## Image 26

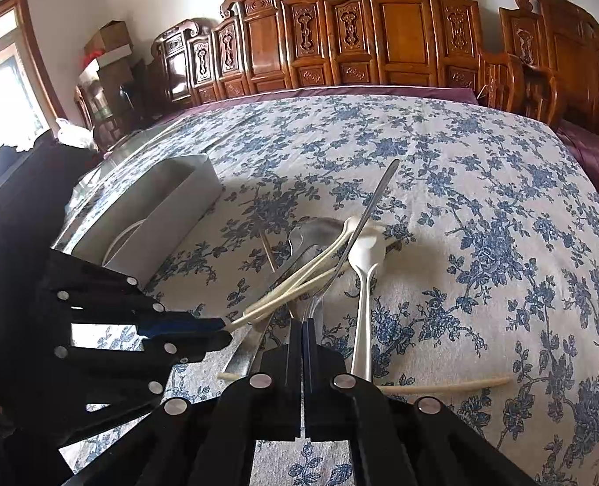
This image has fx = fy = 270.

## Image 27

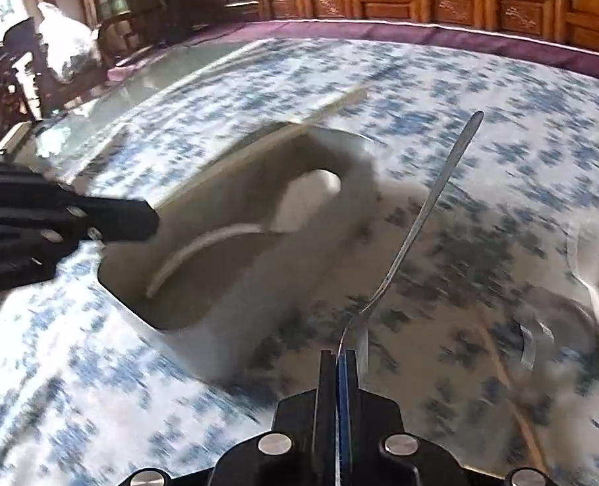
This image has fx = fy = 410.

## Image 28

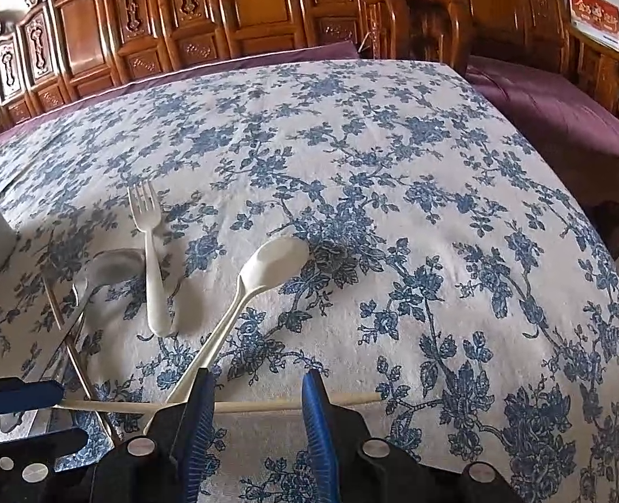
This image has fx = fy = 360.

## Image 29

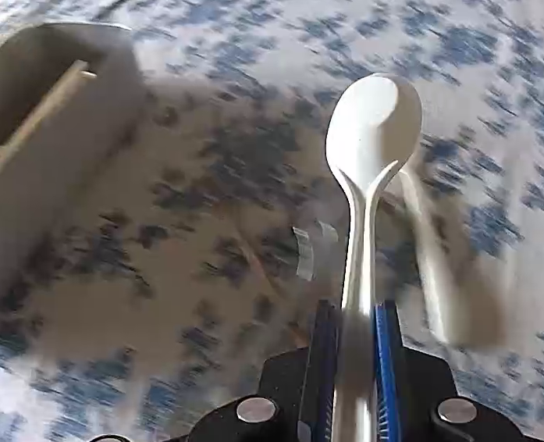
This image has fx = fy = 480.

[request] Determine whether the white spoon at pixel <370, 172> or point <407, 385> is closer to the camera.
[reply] point <407, 385>
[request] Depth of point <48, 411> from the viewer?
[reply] 18.9 cm
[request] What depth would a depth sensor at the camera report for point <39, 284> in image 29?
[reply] 23.4 cm
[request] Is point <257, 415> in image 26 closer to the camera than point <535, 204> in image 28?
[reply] yes
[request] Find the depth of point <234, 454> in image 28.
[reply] 14.1 cm
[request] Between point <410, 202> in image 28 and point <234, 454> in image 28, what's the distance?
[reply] 20.9 cm
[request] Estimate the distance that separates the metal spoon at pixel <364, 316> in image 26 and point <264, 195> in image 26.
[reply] 19.8 cm
